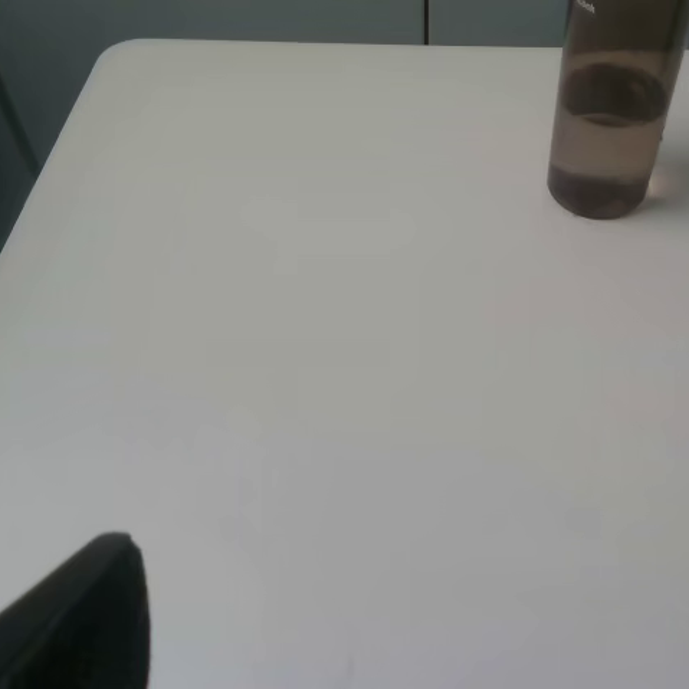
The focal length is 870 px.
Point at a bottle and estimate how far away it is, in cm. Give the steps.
Position in the image: (609, 128)
Edges: (558, 96), (666, 112)
Size in the image = √((666 - 558)² + (112 - 96)²) = 109 px
Physical size ≈ 5.4 cm
Depth = focal length · physical size / size in the image = 870 · 5.4 / 109 = 43.1 cm
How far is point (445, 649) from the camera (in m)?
0.307
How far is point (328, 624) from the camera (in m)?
0.314
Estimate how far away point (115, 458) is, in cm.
36.6
